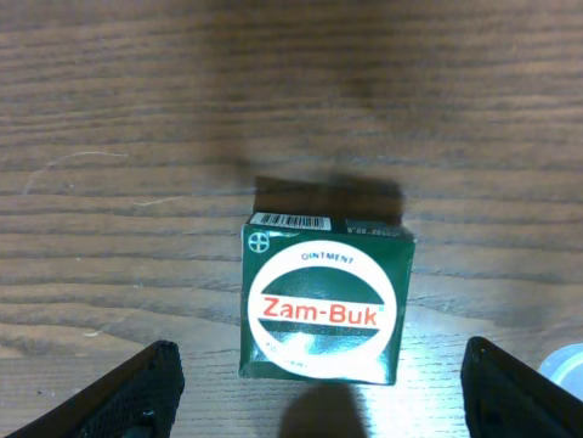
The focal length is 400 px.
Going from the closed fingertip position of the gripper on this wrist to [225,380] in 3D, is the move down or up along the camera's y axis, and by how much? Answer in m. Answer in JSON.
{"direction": "down", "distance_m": 0.042}

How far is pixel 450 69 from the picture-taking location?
0.486 ft

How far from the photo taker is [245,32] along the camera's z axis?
0.15 m

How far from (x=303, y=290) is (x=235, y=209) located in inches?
1.92

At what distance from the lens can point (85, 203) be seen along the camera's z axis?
0.17 metres

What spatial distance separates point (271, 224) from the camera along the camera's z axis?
0.14 metres

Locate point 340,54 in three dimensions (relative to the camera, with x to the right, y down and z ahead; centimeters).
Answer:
(1.9, -6.3, 15.1)

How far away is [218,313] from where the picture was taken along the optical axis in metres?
0.18

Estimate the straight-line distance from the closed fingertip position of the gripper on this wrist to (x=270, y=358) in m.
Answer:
0.05

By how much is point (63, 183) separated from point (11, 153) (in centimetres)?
2.4

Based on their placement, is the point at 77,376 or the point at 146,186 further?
the point at 77,376

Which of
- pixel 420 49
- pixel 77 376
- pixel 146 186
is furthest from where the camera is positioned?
pixel 77 376

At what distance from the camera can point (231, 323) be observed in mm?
181

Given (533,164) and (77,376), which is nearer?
(533,164)

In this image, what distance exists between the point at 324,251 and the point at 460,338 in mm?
84

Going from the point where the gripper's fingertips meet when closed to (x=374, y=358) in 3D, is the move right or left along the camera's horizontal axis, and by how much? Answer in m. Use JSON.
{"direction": "right", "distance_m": 0.026}

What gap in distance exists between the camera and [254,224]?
0.463ft

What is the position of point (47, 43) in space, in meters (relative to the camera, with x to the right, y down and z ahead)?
(-0.096, -0.069, 0.159)

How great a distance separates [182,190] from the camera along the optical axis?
0.17 metres

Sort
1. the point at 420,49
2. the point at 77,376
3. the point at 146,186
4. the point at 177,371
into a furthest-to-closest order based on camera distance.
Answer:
the point at 77,376 > the point at 146,186 > the point at 420,49 > the point at 177,371

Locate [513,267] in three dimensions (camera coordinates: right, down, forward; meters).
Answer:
(0.095, 0.021, 0.163)

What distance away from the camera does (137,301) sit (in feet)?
0.60

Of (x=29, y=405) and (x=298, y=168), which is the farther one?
(x=29, y=405)

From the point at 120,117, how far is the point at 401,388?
0.17m

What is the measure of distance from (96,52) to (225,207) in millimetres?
78

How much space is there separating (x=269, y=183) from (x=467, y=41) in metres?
0.09

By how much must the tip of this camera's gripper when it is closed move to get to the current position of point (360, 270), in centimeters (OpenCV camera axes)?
(2.0, -1.6, 4.3)
